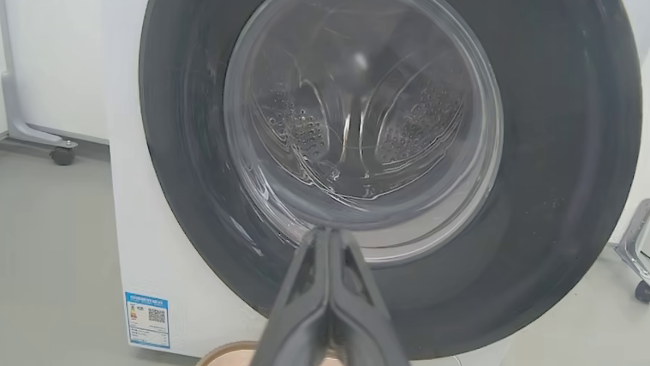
What is the depth value of the spot at pixel (562, 286)?
Answer:
Around 34.9 cm
Is the distance from the camera to the spot at pixel (406, 27) greater than the distance to the spot at pixel (17, 43)? Yes or no?
Answer:
No
what is distance between the spot at pixel (17, 43) and the spot at pixel (211, 221)
Answer:
Around 88.4 cm
Quick one: depth of the spot at pixel (97, 123)?
Answer:
Around 108.2 cm
I'd like the distance from the camera to the spot at pixel (138, 291).
Answer:
Around 61.4 cm
